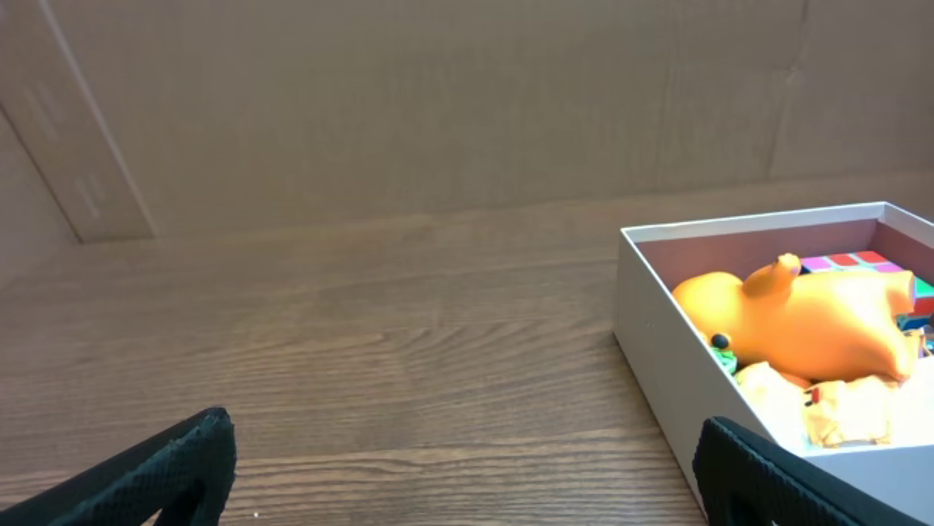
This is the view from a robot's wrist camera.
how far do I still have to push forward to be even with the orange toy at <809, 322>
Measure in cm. Something like 15 centimeters.
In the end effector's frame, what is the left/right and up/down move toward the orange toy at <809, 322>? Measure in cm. Go 19 centimeters right and 7 centimeters down.
